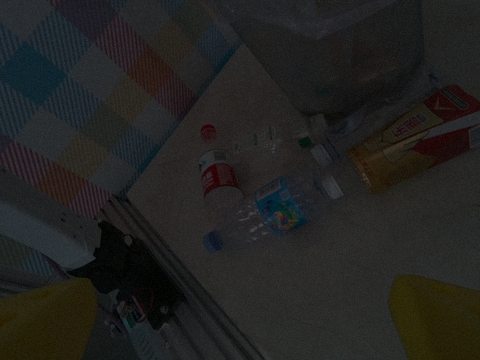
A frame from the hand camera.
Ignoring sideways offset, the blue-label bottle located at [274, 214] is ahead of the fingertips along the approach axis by 25.1 cm.
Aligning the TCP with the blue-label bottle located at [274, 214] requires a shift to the right.
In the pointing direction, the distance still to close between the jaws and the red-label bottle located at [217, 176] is 36.3 cm.
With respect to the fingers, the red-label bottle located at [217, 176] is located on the left.
